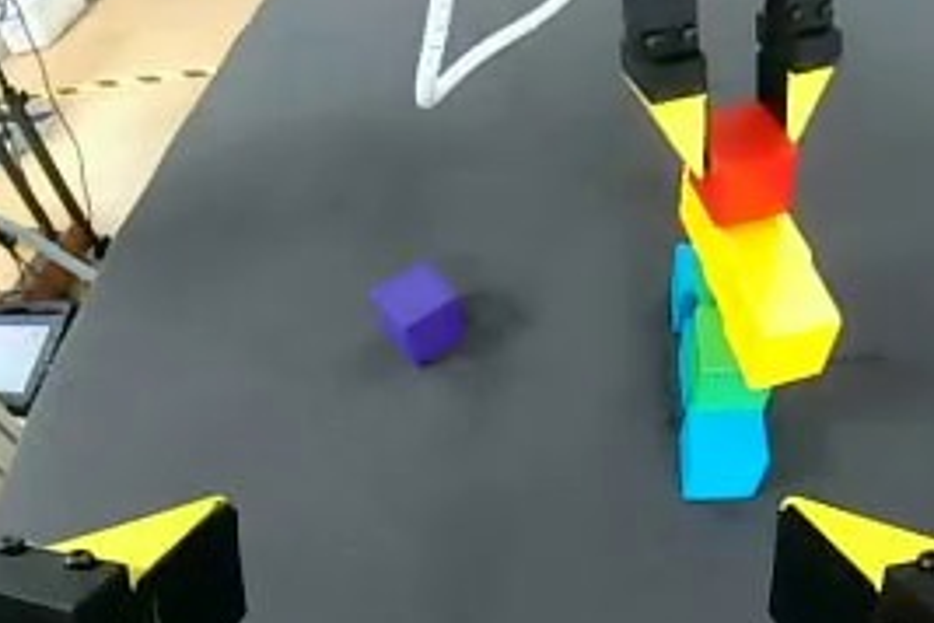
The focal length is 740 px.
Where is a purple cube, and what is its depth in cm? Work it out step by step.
Position in the image: (421, 309)
Edges: (400, 274), (447, 352)
Size in the image = sqrt((447 - 400)^2 + (352 - 274)^2) = 91 px
Real size: about 4.2 cm
Depth = focal length * real size / size in the image = 740 * 4.2 / 91 = 34.2 cm
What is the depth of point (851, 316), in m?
0.341
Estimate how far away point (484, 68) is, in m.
0.518
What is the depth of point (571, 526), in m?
0.282
